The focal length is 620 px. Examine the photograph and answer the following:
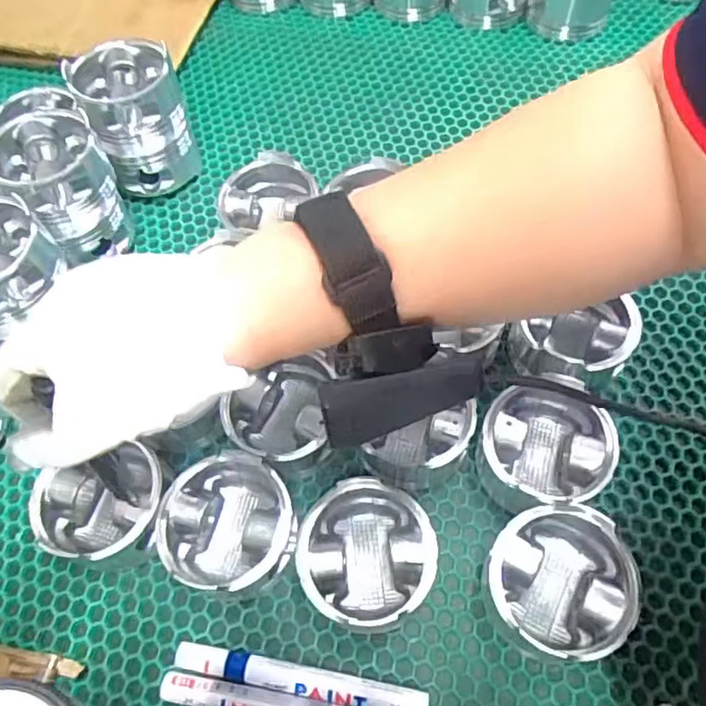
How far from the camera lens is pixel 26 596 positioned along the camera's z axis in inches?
15.51

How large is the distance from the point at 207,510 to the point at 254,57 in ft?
1.577

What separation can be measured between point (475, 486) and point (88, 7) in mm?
643

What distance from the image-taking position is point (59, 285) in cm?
26.1

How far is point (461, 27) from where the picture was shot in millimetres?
644

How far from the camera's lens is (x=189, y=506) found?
0.370 metres

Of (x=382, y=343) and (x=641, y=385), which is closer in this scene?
(x=382, y=343)

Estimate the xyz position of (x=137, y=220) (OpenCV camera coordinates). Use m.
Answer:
(-0.189, -0.116, 0.542)

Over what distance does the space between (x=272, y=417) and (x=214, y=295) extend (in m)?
0.176

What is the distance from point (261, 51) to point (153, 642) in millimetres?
561

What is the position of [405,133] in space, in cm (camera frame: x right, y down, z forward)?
(4.9, -20.4, 57.5)

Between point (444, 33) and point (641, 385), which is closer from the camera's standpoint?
point (641, 385)

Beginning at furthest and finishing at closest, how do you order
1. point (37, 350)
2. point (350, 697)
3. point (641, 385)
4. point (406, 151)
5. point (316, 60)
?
point (316, 60)
point (406, 151)
point (641, 385)
point (350, 697)
point (37, 350)

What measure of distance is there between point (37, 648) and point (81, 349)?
0.772 ft

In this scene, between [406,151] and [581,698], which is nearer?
[581,698]

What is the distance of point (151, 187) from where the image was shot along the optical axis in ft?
1.765

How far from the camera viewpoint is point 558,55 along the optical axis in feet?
2.020

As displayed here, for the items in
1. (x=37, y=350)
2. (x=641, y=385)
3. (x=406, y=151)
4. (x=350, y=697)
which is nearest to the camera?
(x=37, y=350)

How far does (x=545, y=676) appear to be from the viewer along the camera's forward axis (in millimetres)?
352

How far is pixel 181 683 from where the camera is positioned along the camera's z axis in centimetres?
34.9

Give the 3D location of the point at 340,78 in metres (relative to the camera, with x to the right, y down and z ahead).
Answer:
(-0.012, -0.275, 0.619)

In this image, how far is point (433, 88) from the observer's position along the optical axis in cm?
60.1
